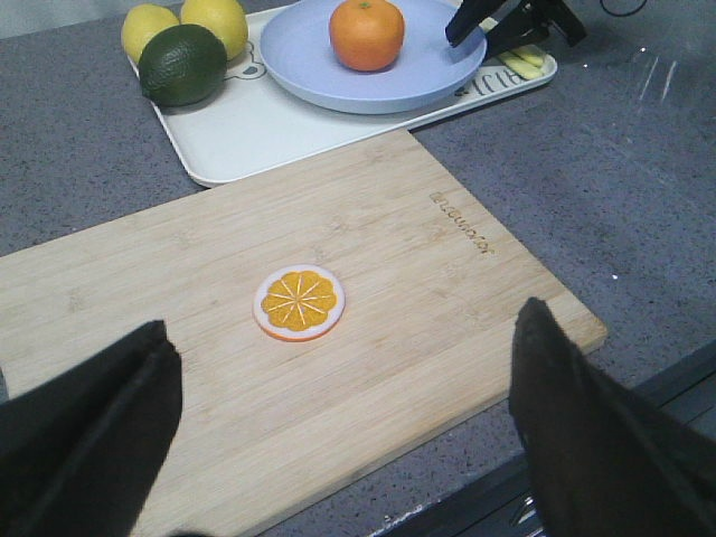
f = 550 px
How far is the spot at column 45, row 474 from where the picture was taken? 7.0 cm
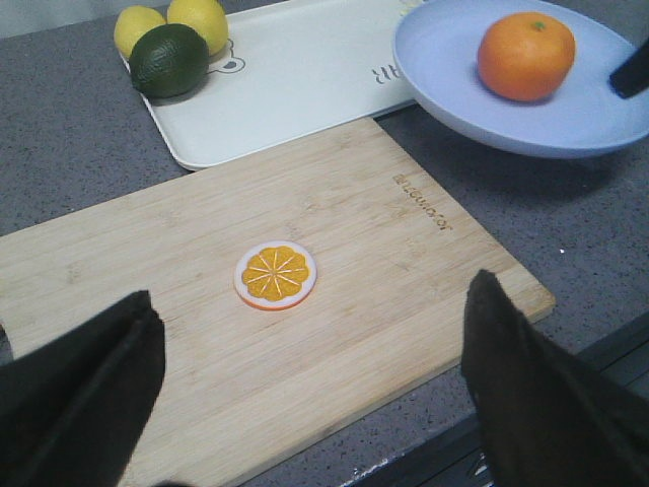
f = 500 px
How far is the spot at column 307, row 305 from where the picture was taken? 33.1 cm
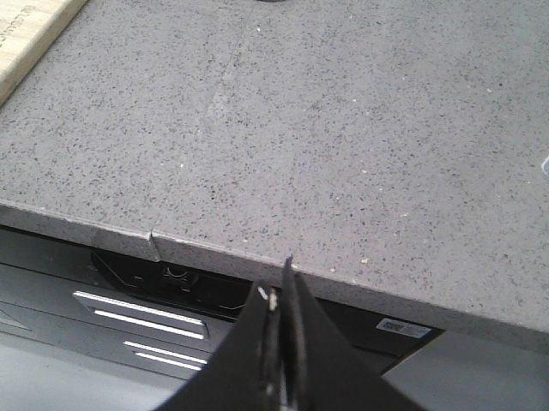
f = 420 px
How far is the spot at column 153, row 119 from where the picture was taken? 33.3 cm
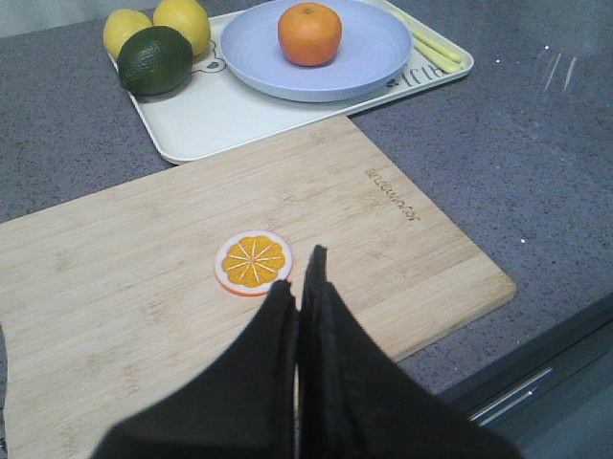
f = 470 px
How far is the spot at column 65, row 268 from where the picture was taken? 34.5 cm
